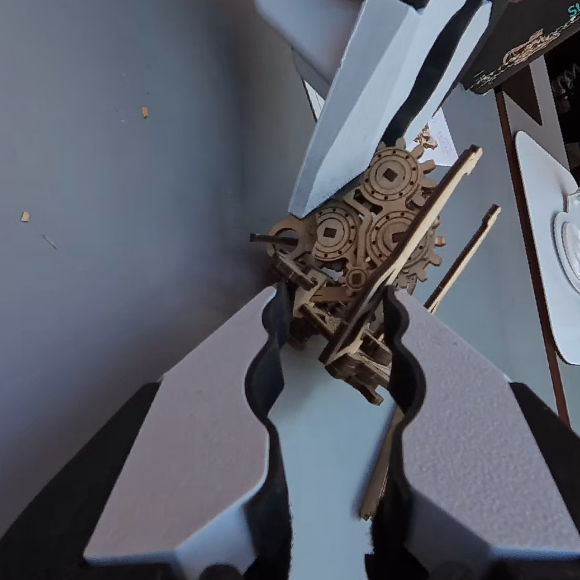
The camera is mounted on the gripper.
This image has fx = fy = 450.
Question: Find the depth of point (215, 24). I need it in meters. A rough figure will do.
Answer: approximately 0.21 meters

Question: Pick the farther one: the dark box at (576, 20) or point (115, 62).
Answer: the dark box at (576, 20)

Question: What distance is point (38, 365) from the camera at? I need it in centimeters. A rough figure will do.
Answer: approximately 13 centimeters

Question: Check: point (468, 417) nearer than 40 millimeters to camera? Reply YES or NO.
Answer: NO

